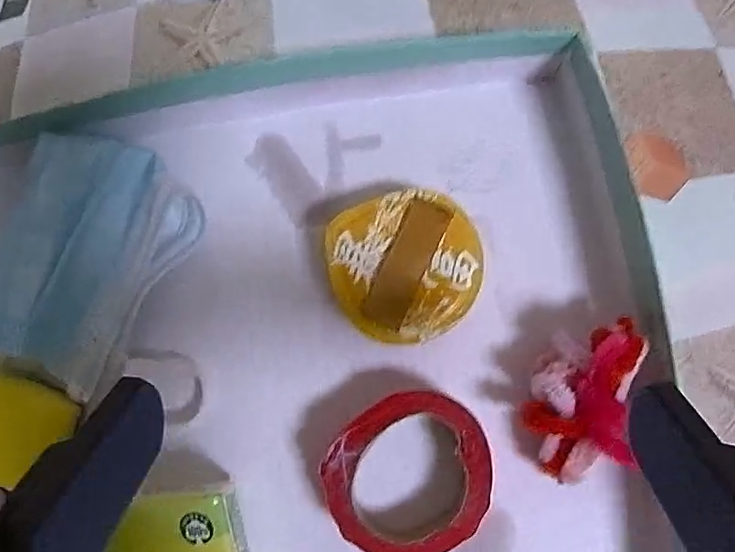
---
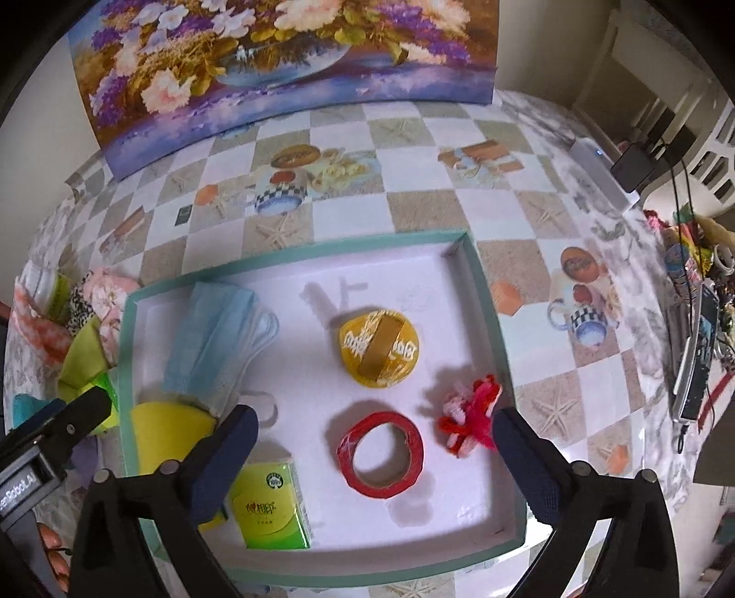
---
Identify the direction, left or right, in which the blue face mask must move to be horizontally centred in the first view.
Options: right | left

right

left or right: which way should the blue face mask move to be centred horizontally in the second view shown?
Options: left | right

right

